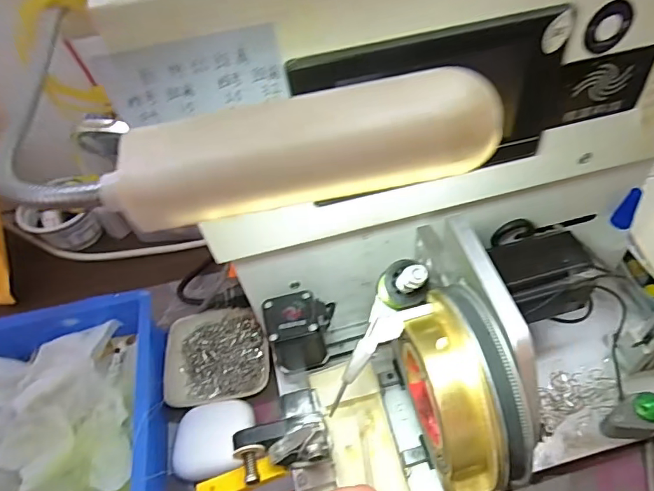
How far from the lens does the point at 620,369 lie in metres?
0.394

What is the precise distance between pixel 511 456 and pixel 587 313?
26.7 cm

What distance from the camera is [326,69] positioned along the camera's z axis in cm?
23.2

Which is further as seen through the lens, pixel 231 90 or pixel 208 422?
pixel 208 422

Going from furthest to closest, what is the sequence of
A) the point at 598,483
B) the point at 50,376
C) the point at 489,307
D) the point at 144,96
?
the point at 50,376
the point at 598,483
the point at 489,307
the point at 144,96

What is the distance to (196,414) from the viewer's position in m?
0.422

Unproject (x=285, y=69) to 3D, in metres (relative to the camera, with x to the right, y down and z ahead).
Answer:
(-0.018, -0.077, 0.225)

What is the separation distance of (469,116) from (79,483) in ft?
1.398

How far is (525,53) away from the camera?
0.239 metres

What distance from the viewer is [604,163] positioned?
0.307m

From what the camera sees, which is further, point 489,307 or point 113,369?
point 113,369

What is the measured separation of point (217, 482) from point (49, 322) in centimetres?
24.9

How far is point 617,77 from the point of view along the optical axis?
26.0 cm

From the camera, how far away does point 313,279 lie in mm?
401

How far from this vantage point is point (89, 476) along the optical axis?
0.388 metres

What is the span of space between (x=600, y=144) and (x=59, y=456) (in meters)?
0.460

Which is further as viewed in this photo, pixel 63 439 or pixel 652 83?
pixel 63 439

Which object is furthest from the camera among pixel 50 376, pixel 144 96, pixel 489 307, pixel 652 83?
pixel 50 376

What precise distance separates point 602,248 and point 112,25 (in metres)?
0.418

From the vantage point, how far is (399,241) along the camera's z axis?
383 millimetres

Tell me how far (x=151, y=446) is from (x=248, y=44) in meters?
0.299

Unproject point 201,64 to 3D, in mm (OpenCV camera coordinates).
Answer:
(-52, -75, 217)

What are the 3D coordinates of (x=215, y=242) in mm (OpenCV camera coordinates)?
(-67, 0, 301)
